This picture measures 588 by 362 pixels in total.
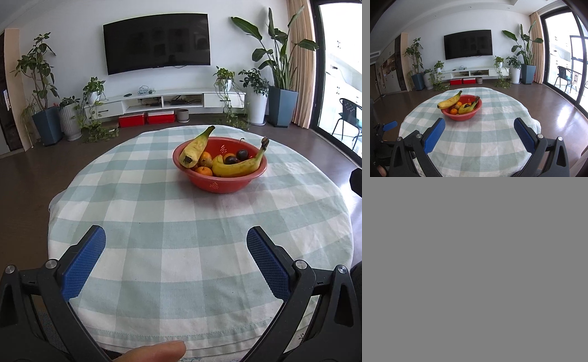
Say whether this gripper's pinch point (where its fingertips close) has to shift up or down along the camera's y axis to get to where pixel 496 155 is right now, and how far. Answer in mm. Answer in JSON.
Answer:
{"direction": "down", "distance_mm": 144}

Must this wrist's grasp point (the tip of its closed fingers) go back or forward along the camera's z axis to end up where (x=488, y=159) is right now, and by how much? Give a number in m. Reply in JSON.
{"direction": "forward", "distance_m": 0.057}

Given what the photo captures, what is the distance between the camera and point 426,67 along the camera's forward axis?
7.059ft

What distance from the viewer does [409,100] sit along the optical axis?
1.614m

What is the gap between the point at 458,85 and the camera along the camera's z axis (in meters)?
2.221

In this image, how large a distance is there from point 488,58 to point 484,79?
2.144 ft

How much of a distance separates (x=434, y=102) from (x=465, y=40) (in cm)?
203.2

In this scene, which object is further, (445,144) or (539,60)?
(539,60)

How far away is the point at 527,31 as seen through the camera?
171.9 cm

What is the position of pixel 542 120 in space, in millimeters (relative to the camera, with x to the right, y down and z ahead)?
(874, 360, 872)

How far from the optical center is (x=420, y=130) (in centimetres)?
28.3

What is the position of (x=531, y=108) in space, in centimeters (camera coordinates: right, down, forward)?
(83.3, 21.5, 115.4)

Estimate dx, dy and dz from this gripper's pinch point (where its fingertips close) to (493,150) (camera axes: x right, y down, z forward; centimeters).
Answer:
(4.1, 13.5, 8.5)

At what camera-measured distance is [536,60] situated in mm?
1900

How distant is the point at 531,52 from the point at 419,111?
2.563m

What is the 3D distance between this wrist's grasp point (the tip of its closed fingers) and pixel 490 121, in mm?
226

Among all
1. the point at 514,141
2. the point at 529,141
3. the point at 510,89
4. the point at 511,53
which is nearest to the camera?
the point at 529,141

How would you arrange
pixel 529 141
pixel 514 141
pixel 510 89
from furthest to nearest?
pixel 510 89, pixel 514 141, pixel 529 141

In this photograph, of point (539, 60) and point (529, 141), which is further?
point (539, 60)

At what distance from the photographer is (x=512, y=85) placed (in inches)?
79.83

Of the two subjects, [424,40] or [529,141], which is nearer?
[529,141]

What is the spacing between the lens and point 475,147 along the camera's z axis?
0.229 meters

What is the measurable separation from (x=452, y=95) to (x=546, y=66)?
8.867 feet

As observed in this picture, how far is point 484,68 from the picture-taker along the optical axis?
1996 mm

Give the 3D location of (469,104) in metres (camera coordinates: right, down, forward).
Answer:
(-0.049, 0.047, 0.393)

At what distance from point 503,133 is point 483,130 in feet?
0.247

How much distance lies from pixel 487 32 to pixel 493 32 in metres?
0.158
